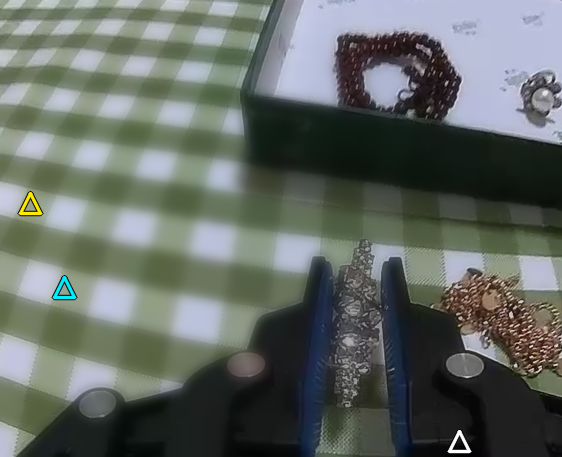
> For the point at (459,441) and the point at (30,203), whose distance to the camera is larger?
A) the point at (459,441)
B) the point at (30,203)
B) the point at (30,203)
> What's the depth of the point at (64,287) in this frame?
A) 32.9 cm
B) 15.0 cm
B) 15.0 cm
